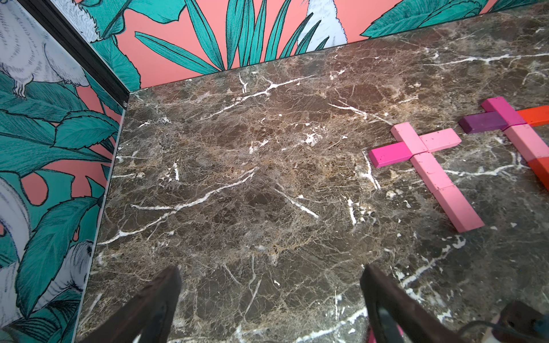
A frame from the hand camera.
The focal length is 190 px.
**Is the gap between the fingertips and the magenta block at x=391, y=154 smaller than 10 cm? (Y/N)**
N

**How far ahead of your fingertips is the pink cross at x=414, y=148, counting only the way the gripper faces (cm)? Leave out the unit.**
24.3

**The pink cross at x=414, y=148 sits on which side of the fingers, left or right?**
right

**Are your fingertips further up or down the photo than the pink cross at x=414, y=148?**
down

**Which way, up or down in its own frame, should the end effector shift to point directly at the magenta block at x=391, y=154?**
down

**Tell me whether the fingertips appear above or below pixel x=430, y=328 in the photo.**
above

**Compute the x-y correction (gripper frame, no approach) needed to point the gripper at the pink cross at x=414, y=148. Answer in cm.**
24.8 right, then 3.4 down

